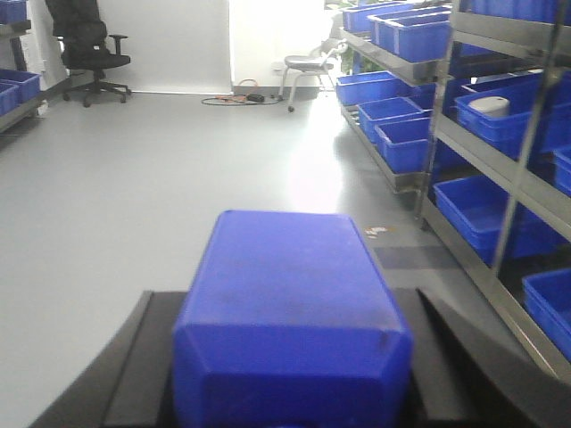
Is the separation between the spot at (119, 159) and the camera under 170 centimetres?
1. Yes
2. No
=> 2
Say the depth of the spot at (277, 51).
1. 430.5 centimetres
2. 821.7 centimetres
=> 1
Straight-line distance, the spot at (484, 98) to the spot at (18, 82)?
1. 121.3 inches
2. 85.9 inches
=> 1
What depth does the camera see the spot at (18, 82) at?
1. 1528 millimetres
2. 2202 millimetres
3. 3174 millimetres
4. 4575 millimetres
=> 3
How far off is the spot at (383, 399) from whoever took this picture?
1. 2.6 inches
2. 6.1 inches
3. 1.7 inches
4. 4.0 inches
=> 1
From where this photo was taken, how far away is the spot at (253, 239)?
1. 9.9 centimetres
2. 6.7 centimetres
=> 1
